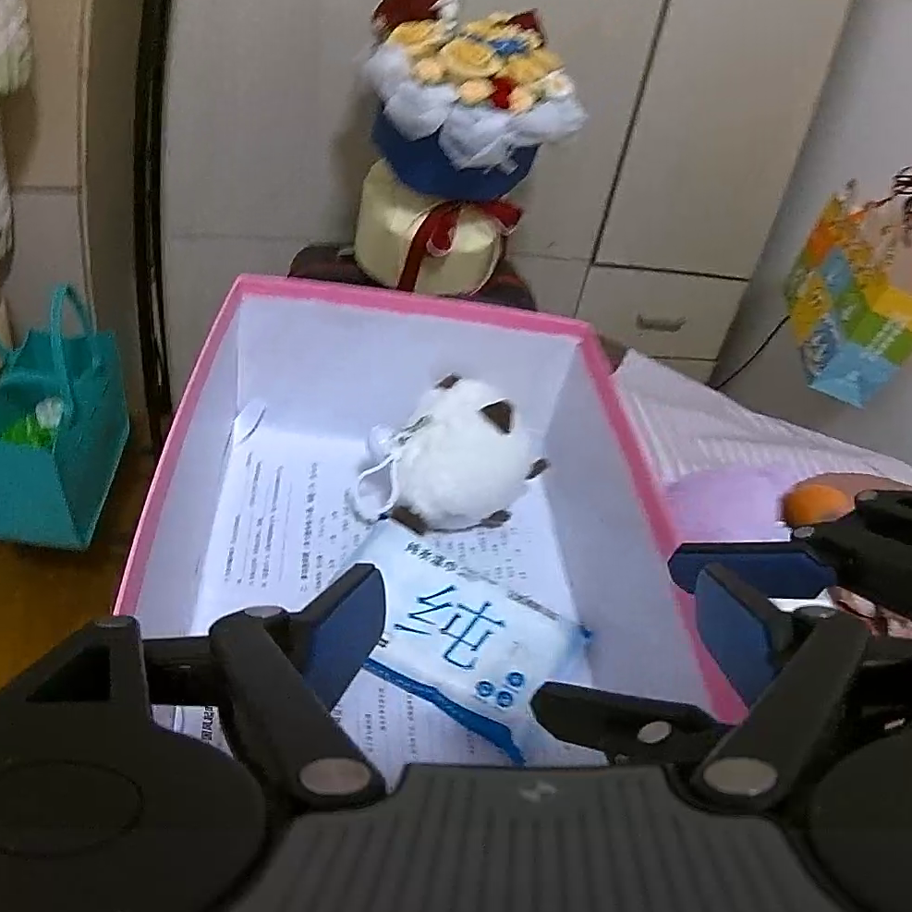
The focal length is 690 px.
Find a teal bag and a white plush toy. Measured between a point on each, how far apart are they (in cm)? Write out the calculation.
Teal bag: pixel (35, 493), depth ≈ 71.6 cm
White plush toy: pixel (461, 460), depth ≈ 35.0 cm
Difference in the image plane ≈ 60.9 cm
Depth difference = 71.6 - 35.0 = 36.6 cm
Total distance = sqrt(difference in the image plane^2 + depth difference^2) = sqrt(60.9^2 + 36.6^2) = 71.1 cm
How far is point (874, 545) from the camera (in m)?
0.174
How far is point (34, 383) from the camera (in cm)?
77.3
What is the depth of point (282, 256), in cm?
97.0
